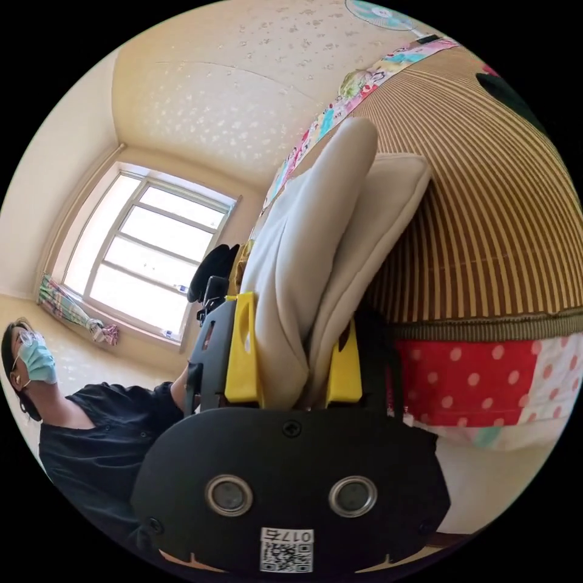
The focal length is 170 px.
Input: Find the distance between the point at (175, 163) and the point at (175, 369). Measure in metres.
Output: 3.167 metres
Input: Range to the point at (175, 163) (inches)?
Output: 73.6 inches
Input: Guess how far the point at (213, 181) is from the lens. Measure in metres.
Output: 2.166 metres
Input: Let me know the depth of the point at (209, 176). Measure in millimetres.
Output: 2134 millimetres
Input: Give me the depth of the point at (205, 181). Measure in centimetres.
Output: 211.3 centimetres
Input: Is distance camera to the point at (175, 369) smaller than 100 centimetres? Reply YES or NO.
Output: NO
